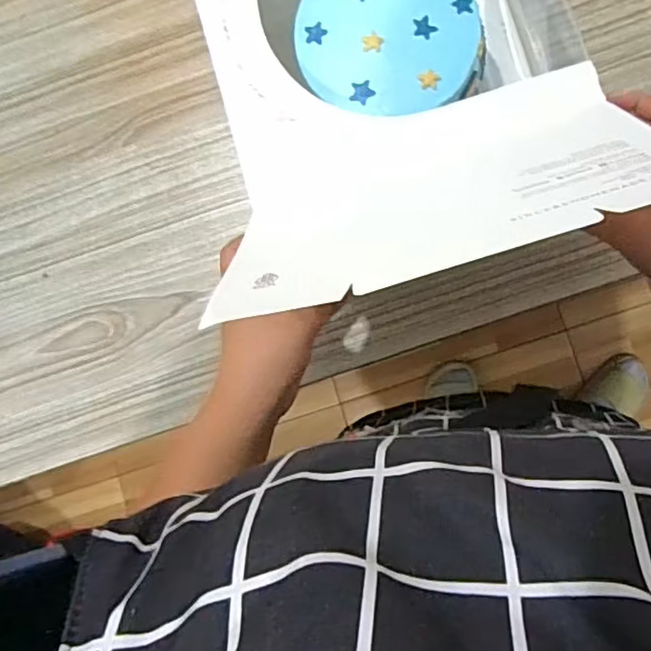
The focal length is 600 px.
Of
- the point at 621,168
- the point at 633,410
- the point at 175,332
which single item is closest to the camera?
the point at 621,168

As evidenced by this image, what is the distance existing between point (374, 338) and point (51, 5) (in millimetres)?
430

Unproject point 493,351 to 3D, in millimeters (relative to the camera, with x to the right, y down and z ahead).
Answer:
(360, 51, 1245)

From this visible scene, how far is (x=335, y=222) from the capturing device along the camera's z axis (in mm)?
312

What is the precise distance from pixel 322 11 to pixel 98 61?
0.255m

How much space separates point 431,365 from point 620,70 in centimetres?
86.5

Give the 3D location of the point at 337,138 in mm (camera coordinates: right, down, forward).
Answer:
(9, -114, 360)

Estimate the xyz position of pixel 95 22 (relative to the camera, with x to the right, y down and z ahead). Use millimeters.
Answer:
(-206, -280, 566)

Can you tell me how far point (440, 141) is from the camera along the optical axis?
0.349m

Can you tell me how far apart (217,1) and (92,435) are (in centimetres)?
37.1

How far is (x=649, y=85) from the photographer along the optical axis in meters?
0.458

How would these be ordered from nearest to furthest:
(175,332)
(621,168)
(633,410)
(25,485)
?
(621,168)
(175,332)
(633,410)
(25,485)

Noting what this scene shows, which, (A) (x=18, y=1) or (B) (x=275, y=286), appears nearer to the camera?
(B) (x=275, y=286)

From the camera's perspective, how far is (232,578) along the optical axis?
17.9cm

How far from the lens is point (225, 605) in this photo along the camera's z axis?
176 millimetres

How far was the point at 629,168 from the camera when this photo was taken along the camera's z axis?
24.5cm

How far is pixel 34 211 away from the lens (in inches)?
22.74

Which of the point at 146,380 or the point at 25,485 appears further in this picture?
the point at 25,485

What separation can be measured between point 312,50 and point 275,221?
0.518 feet

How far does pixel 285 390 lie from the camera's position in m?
0.387

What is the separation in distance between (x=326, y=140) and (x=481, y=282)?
7.68 inches

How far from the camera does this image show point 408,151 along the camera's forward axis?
0.351 meters

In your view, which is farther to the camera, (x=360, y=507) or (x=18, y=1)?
(x=18, y=1)
